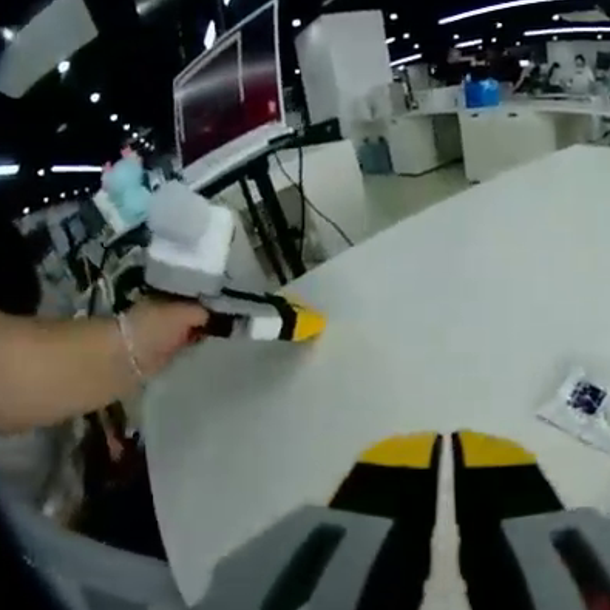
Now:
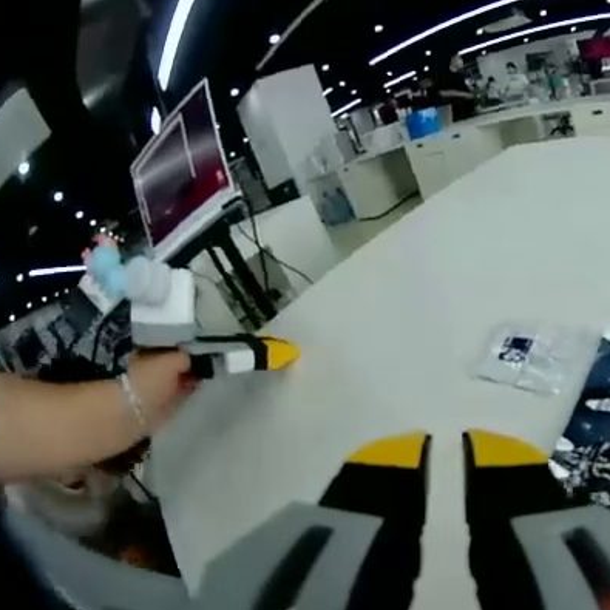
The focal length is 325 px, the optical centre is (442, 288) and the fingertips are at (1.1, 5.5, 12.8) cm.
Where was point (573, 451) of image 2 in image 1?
out of view
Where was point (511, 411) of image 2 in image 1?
[574, 466]
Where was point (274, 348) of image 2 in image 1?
[303, 318]
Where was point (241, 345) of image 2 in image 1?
[270, 308]
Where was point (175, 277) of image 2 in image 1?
[213, 219]
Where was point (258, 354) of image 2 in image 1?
[286, 322]
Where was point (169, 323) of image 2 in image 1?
[193, 269]
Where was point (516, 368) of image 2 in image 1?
[584, 419]
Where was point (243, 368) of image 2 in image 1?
[266, 335]
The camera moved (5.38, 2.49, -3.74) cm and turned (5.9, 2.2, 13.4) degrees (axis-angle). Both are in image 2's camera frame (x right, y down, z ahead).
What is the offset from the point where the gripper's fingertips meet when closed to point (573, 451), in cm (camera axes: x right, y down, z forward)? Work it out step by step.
Same point in image 1: out of view, so can't triangulate
Depth by eye ≈ 14.7 cm
Right of the camera ≈ 7.0 cm
Down from the camera ≈ 8.7 cm
From the fingertips = (right, down, depth) - fingertips = (7.0, 8.7, 14.7) - (1.1, 5.5, 12.8) = (5.9, 3.2, 1.9) cm
If I closed now, would that point be between the fingertips? no
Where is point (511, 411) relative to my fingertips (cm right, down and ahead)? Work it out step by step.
Same point in image 1: (574, 466)
Lens distortion: too large to triangulate
Depth by eye ≈ 18.8 cm
Right of the camera ≈ 4.3 cm
Down from the camera ≈ 7.6 cm
From the fingertips = (right, down, depth) - fingertips = (4.3, 7.6, 18.8) - (1.1, 5.5, 12.8) = (3.2, 2.1, 6.0) cm
If I closed now, would that point be between the fingertips? no
